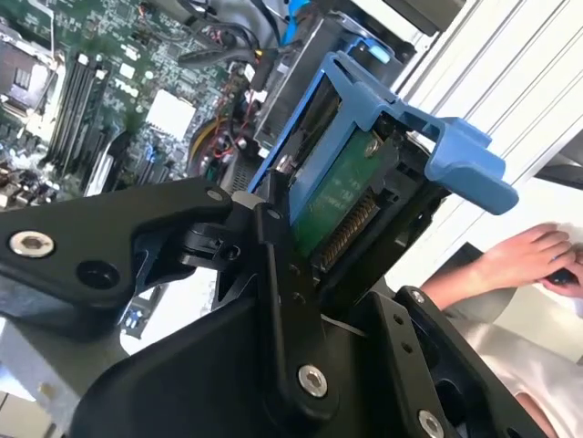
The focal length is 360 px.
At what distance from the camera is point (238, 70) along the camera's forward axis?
396 millimetres

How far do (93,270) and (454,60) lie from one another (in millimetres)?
443

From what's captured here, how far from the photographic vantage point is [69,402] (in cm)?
5.9

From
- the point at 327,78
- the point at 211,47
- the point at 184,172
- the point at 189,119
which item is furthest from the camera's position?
the point at 184,172

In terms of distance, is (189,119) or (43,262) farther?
(189,119)

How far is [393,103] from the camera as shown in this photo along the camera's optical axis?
11.3 centimetres

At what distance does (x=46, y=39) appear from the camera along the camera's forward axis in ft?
1.246

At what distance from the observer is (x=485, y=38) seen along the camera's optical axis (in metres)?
0.392

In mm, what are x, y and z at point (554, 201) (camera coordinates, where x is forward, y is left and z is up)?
(563, -417, 25)

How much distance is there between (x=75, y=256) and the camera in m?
0.067

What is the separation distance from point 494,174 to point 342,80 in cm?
7.7

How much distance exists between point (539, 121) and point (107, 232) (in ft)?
1.677

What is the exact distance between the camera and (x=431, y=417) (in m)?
0.071

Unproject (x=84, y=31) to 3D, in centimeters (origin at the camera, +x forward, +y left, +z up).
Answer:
(37.6, 21.7, 19.6)

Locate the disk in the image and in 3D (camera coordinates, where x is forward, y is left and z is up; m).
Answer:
(342, 195), at (0.111, -0.016, 0.007)

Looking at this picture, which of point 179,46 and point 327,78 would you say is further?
point 179,46

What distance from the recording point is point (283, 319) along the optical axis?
7.5 centimetres

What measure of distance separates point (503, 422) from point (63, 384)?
0.091 metres
